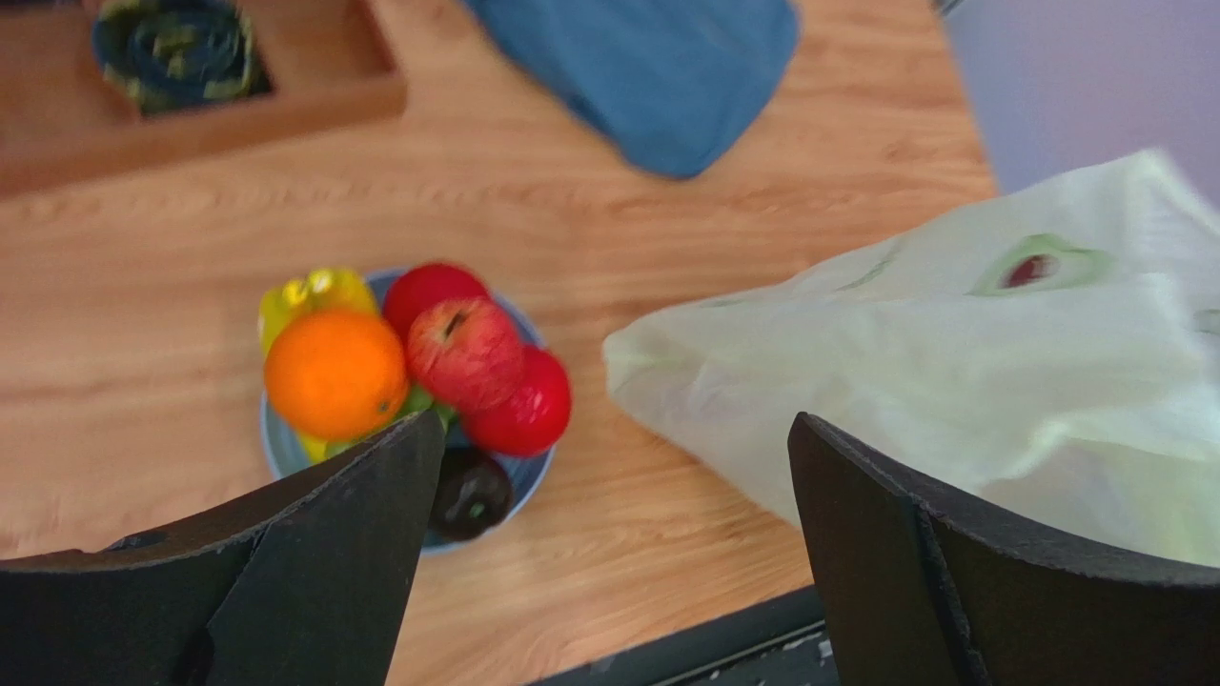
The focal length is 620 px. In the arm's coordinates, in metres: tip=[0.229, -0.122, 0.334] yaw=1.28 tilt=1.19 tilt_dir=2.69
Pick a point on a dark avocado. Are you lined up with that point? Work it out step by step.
Dark avocado: at (469, 493)
Going straight down, the gripper lands at: (457, 488)
Offset right in the picture ≈ 0.008 m
Offset up in the picture ≈ -0.002 m
Picture right, in the arm's axes = (cos(yaw), sin(yaw)) = (cos(1.28), sin(1.28)) = (0.287, 0.958)
Picture up, in the arm's axes = (-sin(yaw), cos(yaw)) = (-0.958, 0.287)
Move = offset right × picture right + offset up × picture up = 0.008 × (0.287, 0.958) + (-0.002) × (-0.958, 0.287) = (0.004, 0.007) m
Goal = tip + move = (0.229, -0.122) + (0.004, 0.007) = (0.233, -0.115) m
Length of the move = √(0.004² + 0.007²) = 0.008 m
Lined up (within 0.02 m)? 0.008 < 0.02, so yes
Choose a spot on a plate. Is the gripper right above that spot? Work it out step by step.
Plate: at (280, 447)
Going straight down, the gripper lands at: (457, 488)
Offset right in the picture ≈ -0.108 m
Offset up in the picture ≈ 0.024 m
Picture right, in the arm's axes = (cos(yaw), sin(yaw)) = (cos(1.28), sin(1.28)) = (0.287, 0.958)
Picture up, in the arm's axes = (-sin(yaw), cos(yaw)) = (-0.958, 0.287)
Move = offset right × picture right + offset up × picture up = -0.108 × (0.287, 0.958) + 0.024 × (-0.958, 0.287) = (-0.054, -0.097) m
Goal = tip + move = (0.229, -0.122) + (-0.054, -0.097) = (0.175, -0.219) m
Length of the move = √((-0.054)² + (-0.097)²) = 0.111 m
Lined up (within 0.02 m)? 0.111 ≥ 0.02, so no
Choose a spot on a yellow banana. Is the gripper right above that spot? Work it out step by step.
Yellow banana: at (309, 296)
Going straight down, the gripper lands at: (457, 488)
Offset right in the picture ≈ -0.095 m
Offset up in the picture ≈ 0.096 m
Picture right, in the arm's axes = (cos(yaw), sin(yaw)) = (cos(1.28), sin(1.28)) = (0.287, 0.958)
Picture up, in the arm's axes = (-sin(yaw), cos(yaw)) = (-0.958, 0.287)
Move = offset right × picture right + offset up × picture up = -0.095 × (0.287, 0.958) + 0.096 × (-0.958, 0.287) = (-0.119, -0.063) m
Goal = tip + move = (0.229, -0.122) + (-0.119, -0.063) = (0.110, -0.185) m
Length of the move = √((-0.119)² + (-0.063)²) = 0.135 m
Lined up (within 0.02 m)? 0.135 ≥ 0.02, so no
